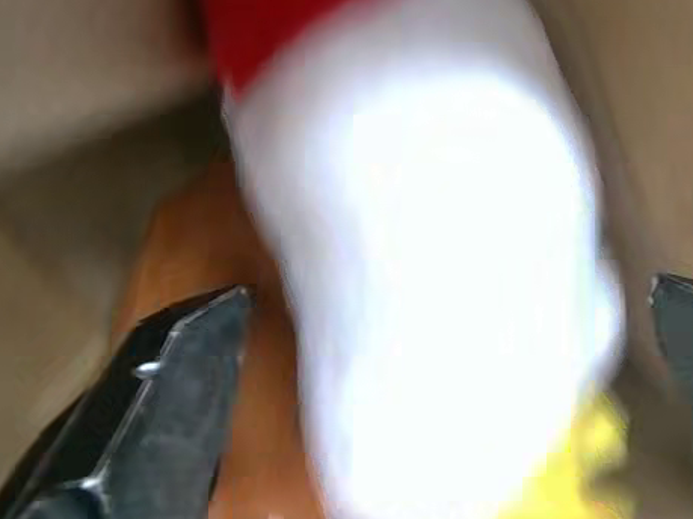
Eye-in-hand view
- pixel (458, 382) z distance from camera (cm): 9.0
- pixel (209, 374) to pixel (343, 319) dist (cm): 2.1
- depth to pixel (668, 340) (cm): 9.3
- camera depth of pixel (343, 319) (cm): 8.9
